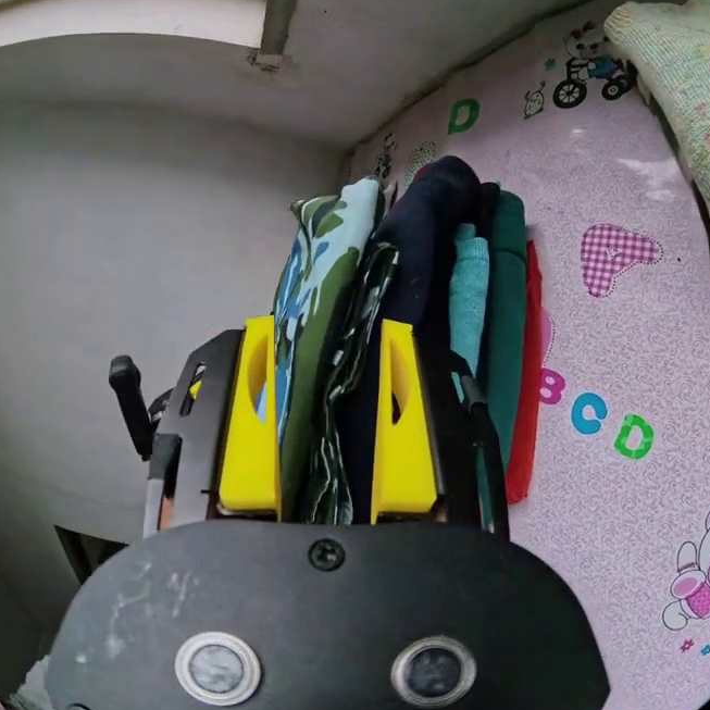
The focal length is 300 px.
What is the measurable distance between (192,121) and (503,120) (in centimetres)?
114.7

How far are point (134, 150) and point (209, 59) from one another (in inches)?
21.86

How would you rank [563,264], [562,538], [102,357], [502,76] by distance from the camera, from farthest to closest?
[102,357], [502,76], [563,264], [562,538]

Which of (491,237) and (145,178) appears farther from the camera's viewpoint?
(145,178)

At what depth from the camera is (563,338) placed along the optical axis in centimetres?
34.2

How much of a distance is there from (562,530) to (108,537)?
2.546m

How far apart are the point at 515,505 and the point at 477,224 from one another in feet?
1.201

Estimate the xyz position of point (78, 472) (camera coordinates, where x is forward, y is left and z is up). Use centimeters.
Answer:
(123.2, 154.8, -74.2)

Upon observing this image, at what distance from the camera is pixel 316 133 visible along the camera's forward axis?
1006mm

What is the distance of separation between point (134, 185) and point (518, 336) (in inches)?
53.38

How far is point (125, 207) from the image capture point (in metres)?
0.897

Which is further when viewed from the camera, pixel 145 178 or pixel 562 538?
pixel 145 178

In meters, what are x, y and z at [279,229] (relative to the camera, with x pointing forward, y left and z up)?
(1.217, 0.324, 0.540)

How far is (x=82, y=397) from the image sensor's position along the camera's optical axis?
110.3 cm

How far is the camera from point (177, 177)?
0.946 metres

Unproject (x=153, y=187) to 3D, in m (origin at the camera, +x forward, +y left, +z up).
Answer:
(0.918, 0.799, 0.649)

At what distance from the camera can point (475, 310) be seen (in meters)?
0.297

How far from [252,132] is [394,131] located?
618 mm

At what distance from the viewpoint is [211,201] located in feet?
3.436

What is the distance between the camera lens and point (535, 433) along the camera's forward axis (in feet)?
1.173

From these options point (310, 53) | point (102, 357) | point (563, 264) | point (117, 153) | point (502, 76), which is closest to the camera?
point (563, 264)

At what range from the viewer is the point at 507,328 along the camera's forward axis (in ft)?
1.074

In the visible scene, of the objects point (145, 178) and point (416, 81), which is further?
point (145, 178)
